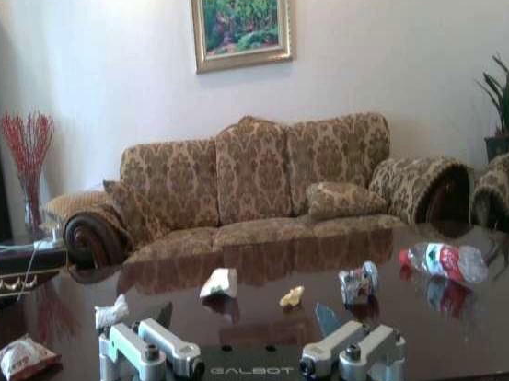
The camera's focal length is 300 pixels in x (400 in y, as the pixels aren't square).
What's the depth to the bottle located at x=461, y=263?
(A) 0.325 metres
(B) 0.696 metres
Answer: B
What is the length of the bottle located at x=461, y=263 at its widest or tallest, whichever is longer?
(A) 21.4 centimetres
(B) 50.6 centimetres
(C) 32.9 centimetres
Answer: A
